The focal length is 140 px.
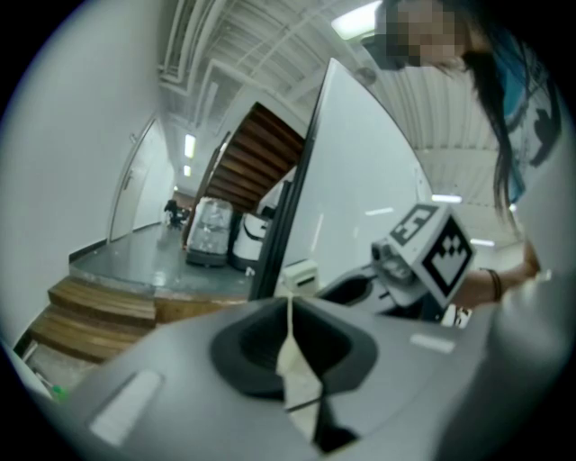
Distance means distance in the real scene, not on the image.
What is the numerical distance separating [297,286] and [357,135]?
1.370ft

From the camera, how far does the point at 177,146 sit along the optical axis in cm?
264.5

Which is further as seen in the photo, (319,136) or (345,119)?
(345,119)

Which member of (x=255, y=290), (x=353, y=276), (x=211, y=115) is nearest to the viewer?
(x=353, y=276)

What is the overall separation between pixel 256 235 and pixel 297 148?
1.711m

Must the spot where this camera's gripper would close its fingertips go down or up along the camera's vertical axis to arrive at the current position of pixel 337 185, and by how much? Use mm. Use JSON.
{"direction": "up", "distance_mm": 152}

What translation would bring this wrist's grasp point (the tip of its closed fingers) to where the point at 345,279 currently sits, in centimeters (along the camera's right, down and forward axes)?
(7.0, 1.6, 6.5)

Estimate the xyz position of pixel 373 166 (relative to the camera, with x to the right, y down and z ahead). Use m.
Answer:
(0.256, -0.194, 0.347)

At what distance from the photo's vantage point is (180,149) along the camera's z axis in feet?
9.054

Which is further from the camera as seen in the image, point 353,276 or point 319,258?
point 319,258

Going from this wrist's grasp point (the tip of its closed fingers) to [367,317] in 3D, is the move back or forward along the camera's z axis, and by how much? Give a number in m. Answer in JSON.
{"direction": "back", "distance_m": 0.049}

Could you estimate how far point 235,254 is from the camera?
2.192 metres

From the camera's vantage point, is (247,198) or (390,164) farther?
(247,198)

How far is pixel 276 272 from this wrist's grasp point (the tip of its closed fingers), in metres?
0.113

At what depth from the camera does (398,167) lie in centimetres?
43.2

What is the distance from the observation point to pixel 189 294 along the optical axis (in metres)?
1.071

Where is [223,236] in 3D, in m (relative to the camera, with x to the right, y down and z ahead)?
(-1.069, 0.099, 2.092)

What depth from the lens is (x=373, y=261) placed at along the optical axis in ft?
0.500

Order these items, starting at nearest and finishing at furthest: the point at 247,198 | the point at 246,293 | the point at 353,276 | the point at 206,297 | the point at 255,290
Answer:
the point at 353,276, the point at 255,290, the point at 206,297, the point at 246,293, the point at 247,198

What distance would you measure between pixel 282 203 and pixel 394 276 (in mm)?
183

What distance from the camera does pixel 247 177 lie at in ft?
8.471

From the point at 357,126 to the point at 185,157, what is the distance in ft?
15.042

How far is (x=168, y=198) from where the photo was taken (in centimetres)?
380.1

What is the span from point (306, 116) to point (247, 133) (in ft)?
3.180

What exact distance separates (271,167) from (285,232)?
264.9cm

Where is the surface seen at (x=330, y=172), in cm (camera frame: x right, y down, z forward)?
(9.0, -12.6, 27.3)

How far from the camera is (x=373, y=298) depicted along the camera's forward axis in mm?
113
